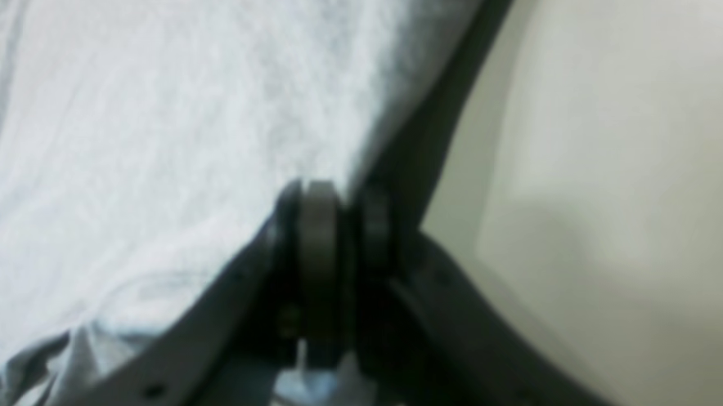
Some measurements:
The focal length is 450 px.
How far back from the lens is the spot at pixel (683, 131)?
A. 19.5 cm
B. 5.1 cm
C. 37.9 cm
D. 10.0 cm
D

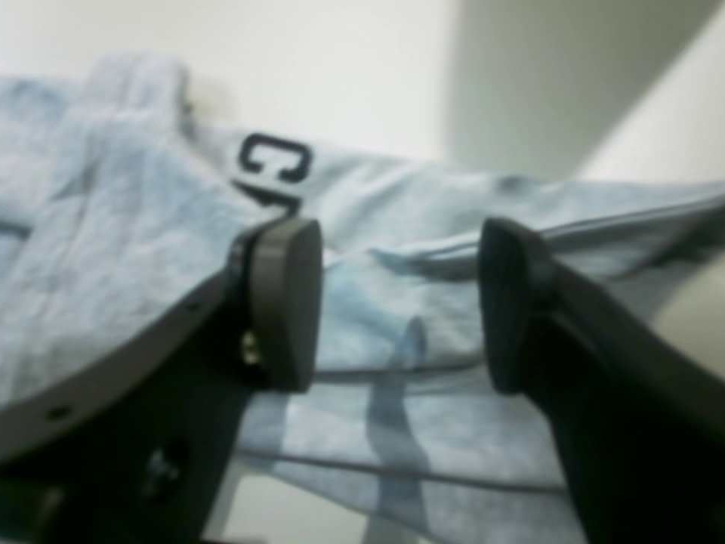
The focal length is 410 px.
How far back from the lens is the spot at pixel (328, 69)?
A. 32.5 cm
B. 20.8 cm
B

